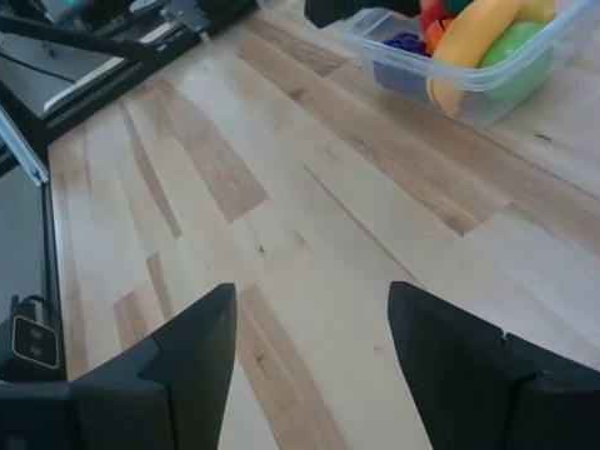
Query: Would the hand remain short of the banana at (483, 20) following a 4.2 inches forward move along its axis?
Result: Yes.
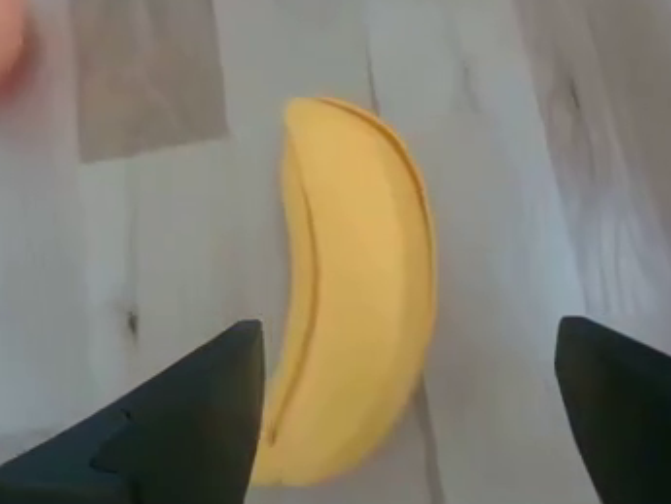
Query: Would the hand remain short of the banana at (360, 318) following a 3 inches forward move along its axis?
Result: No.
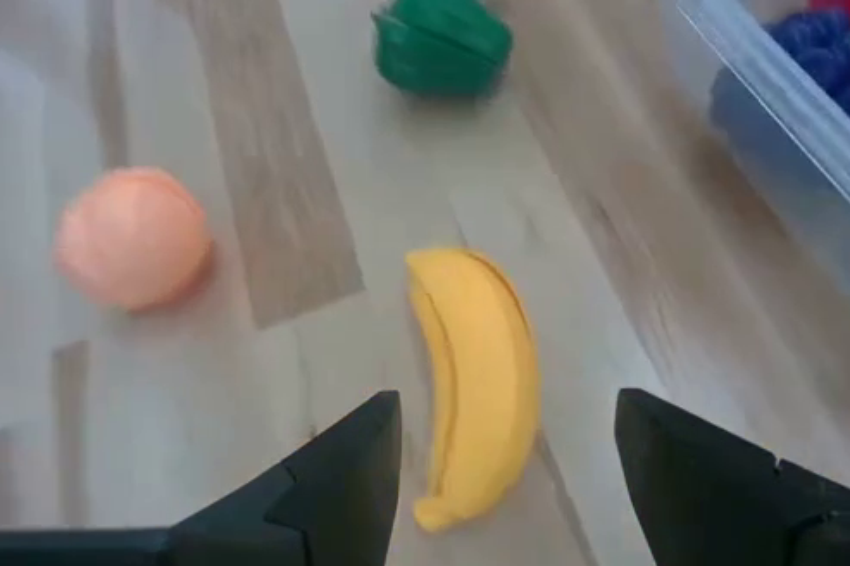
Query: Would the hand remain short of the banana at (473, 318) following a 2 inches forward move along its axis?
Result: Yes.
